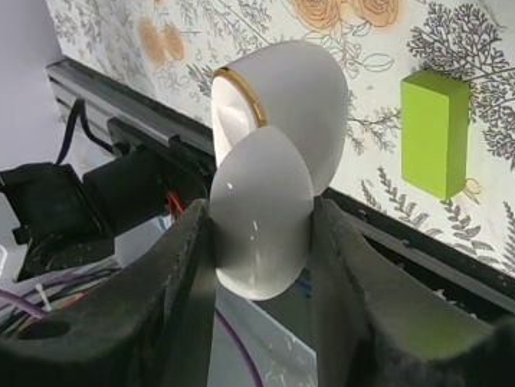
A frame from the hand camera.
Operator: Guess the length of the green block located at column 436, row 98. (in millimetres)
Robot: 52 millimetres
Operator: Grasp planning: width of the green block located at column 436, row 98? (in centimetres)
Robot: 2.7 centimetres
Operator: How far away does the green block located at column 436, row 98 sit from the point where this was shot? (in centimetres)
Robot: 24.3 centimetres
